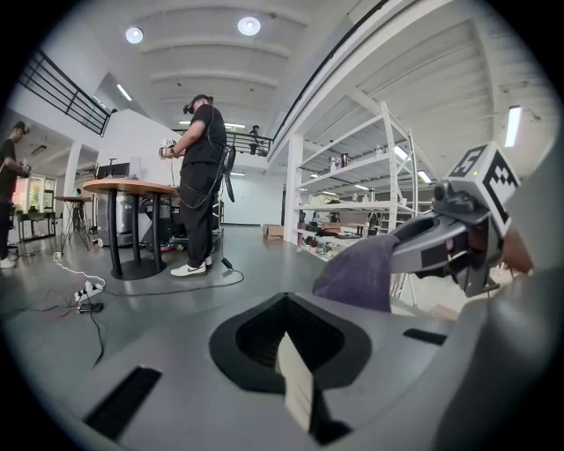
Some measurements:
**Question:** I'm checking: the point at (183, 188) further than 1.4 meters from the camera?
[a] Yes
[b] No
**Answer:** [b] No

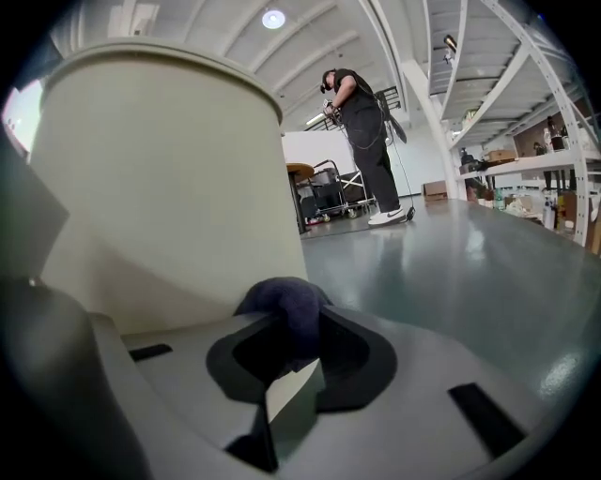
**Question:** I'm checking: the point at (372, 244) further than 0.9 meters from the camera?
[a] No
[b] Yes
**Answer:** [a] No

